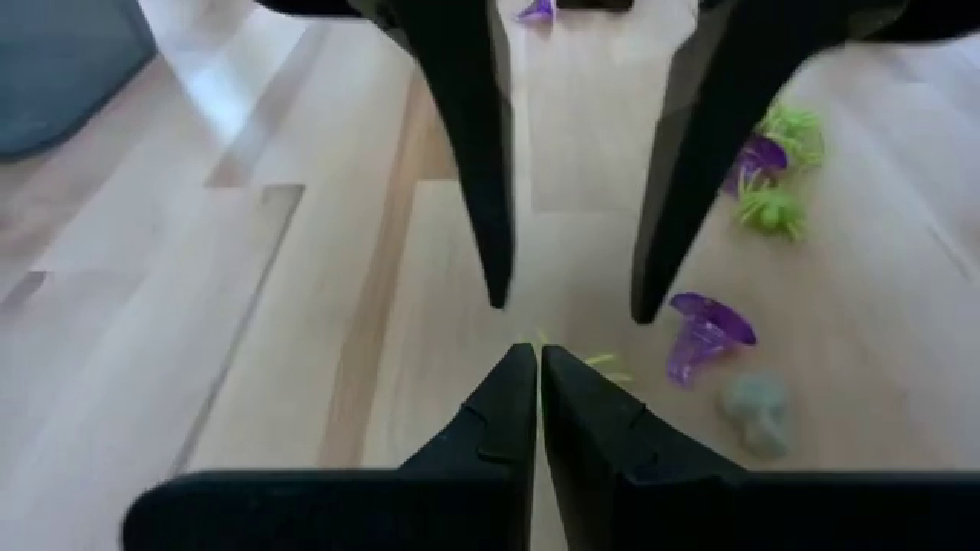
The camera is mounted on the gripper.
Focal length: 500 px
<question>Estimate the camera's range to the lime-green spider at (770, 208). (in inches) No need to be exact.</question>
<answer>6 in</answer>
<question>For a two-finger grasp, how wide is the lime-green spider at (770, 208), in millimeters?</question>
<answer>22 mm</answer>
